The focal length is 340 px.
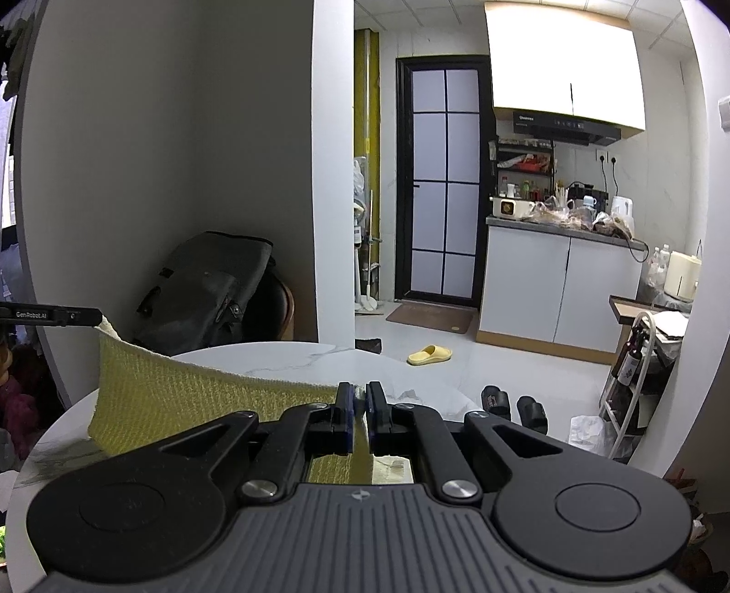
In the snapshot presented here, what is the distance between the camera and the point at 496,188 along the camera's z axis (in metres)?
2.108

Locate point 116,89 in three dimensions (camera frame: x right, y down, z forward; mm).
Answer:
(-705, -601, 638)

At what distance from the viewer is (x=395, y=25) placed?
1.997 metres

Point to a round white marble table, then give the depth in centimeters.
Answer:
[283, 356], 51.0 centimeters

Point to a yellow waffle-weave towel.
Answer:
(182, 402)

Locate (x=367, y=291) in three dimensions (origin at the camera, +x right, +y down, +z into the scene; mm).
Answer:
(23, -36, 2646)

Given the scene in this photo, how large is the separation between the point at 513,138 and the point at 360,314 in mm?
1704

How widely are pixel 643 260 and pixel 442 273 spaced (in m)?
1.514

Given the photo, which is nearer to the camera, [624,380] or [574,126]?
[624,380]

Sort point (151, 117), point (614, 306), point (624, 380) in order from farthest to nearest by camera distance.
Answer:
1. point (614, 306)
2. point (624, 380)
3. point (151, 117)

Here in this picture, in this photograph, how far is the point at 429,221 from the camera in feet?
8.220

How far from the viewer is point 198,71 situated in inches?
33.88

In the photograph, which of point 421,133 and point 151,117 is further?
point 421,133

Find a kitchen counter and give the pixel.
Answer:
(562,233)

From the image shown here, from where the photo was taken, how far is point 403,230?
2572 mm

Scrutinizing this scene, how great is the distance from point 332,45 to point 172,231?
29.82 inches

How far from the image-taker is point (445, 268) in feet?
8.415

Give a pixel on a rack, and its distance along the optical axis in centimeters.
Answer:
(645, 367), 81.5 centimeters

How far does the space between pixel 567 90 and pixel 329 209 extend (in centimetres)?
165.9

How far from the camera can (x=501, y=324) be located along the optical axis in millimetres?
1956

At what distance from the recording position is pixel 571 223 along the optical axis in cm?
164.9
